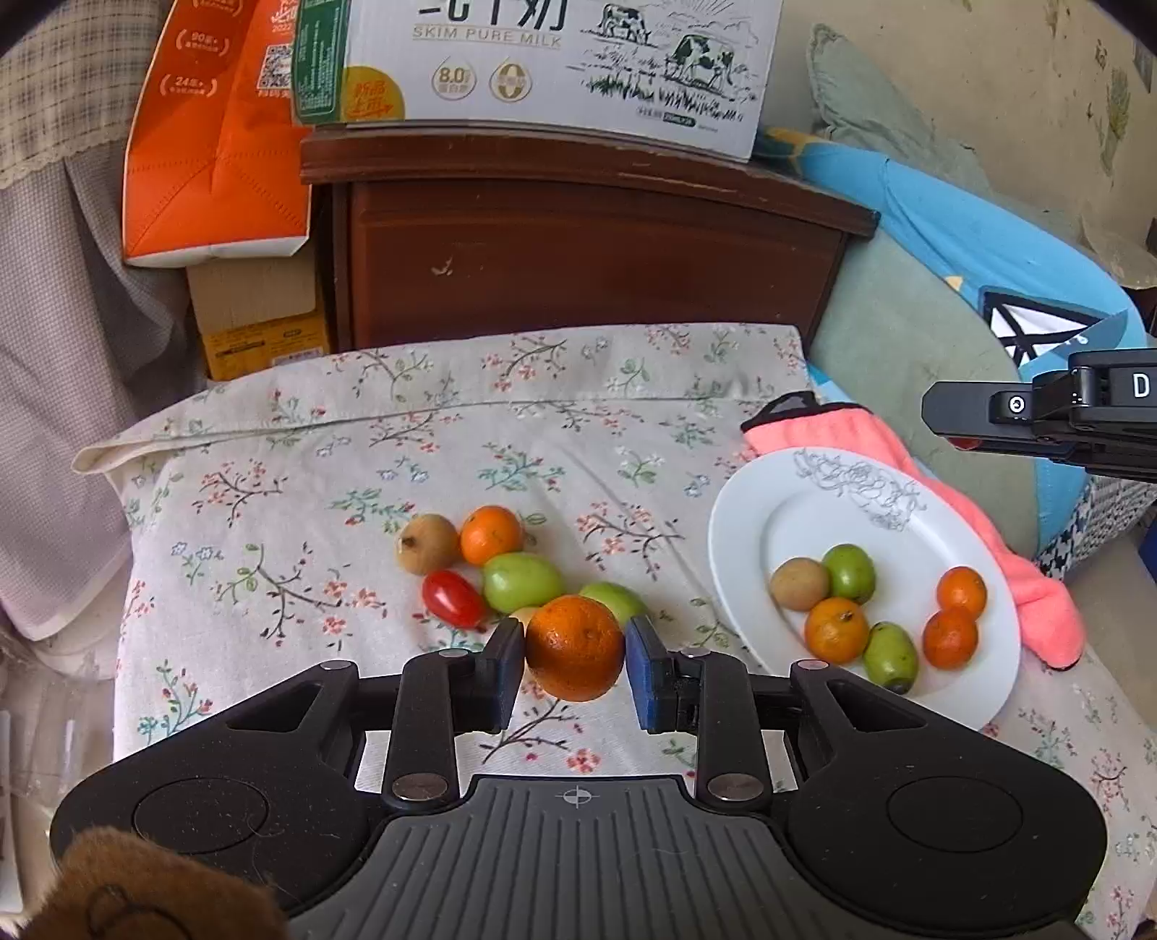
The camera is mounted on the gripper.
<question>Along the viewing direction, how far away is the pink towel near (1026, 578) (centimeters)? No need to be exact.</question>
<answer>roughly 26 centimeters</answer>
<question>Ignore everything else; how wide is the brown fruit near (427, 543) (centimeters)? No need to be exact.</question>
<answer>roughly 3 centimeters</answer>
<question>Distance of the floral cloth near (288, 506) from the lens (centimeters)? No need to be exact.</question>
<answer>roughly 26 centimeters</answer>
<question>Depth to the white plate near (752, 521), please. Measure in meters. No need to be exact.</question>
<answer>roughly 0.29 meters</answer>
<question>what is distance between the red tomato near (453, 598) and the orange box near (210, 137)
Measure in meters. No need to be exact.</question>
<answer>roughly 0.42 meters</answer>
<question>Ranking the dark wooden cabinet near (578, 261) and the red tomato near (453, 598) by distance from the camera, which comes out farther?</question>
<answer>the dark wooden cabinet</answer>
